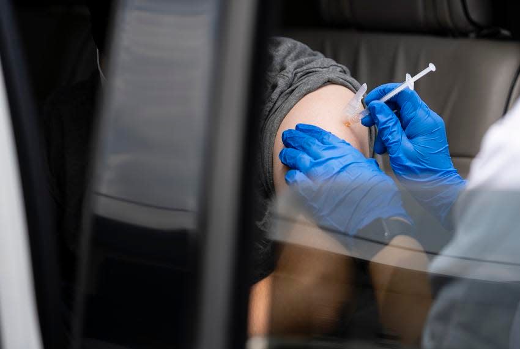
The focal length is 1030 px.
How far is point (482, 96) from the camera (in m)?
1.405
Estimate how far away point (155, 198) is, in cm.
75.7
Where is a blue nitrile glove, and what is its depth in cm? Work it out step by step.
Position in the image: (415, 149)
Edges: (381, 86), (449, 225)
Size in pixels = √((449 − 381)² + (225 − 86)²) = 155 px
True size ≈ 16.5 cm
Depth = focal length × true size / size in pixels = 1030 × 16.5 / 155 = 109.6 cm
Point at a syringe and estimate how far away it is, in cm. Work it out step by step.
Position in the image: (386, 97)
Edges: (345, 122), (435, 67)
Size in pixels = √((435 − 345)² + (122 − 67)²) = 105 px
True size ≈ 11.6 cm
Depth = focal length × true size / size in pixels = 1030 × 11.6 / 105 = 113.8 cm
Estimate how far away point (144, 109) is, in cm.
76.1
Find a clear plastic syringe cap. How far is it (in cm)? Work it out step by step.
Position in the image: (355, 102)
Edges: (347, 117), (366, 84)
Size in pixels = √((366 − 347)² + (117 − 84)²) = 38 px
True size ≈ 4.2 cm
Depth = focal length × true size / size in pixels = 1030 × 4.2 / 38 = 113.8 cm
